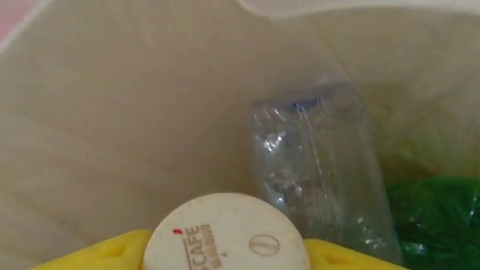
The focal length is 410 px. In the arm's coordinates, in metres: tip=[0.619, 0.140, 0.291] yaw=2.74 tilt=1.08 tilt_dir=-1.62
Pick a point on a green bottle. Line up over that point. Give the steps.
Green bottle: at (464, 233)
Going straight down, the gripper lands at: (228, 256)
Offset right in the picture ≈ 0.043 m
Offset up in the picture ≈ 0.022 m
Picture right, in the arm's axes = (cos(yaw), sin(yaw)) = (cos(2.74), sin(2.74)) = (-0.920, 0.391)
Picture up, in the arm's axes = (-sin(yaw), cos(yaw)) = (-0.391, -0.920)
Move = offset right * picture right + offset up * picture up = 0.043 * (-0.920, 0.391) + 0.022 * (-0.391, -0.920) = (-0.048, -0.003) m
Goal = tip + move = (0.619, 0.140) + (-0.048, -0.003) = (0.571, 0.137) m
Length of the move = sqrt((-0.048)^2 + (-0.003)^2) = 0.048 m
Lined up to begin with (within 0.02 m)? 0.048 >= 0.02, so no
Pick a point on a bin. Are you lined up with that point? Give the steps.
Bin: at (104, 118)
Going straight down, the gripper lands at: (228, 256)
Offset right in the picture ≈ -0.061 m
Offset up in the picture ≈ 0.057 m
Picture right, in the arm's axes = (cos(yaw), sin(yaw)) = (cos(2.74), sin(2.74)) = (-0.920, 0.391)
Picture up, in the arm's axes = (-sin(yaw), cos(yaw)) = (-0.391, -0.920)
Move = offset right * picture right + offset up * picture up = -0.061 * (-0.920, 0.391) + 0.057 * (-0.391, -0.920) = (0.034, -0.076) m
Goal = tip + move = (0.619, 0.140) + (0.034, -0.076) = (0.653, 0.064) m
Length of the move = sqrt(0.034^2 + (-0.076)^2) = 0.083 m
Lined up (within 0.02 m)? 0.083 >= 0.02, so no
